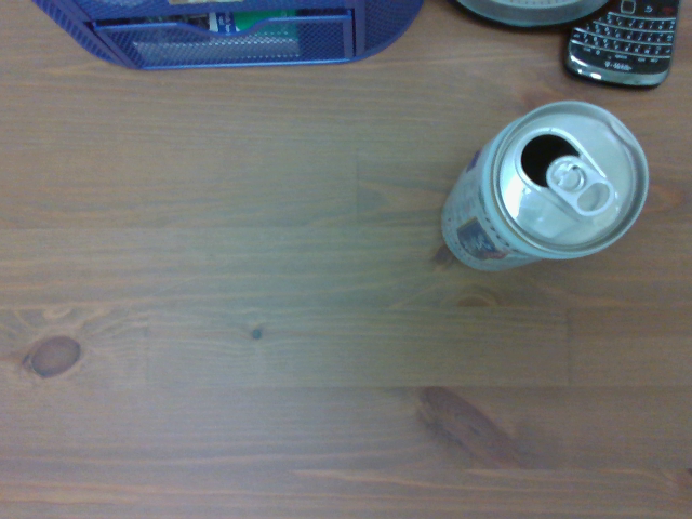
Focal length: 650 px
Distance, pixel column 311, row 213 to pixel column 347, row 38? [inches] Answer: 3.9
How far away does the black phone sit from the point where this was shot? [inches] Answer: 14.5
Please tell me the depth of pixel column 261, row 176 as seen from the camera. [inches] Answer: 15.0
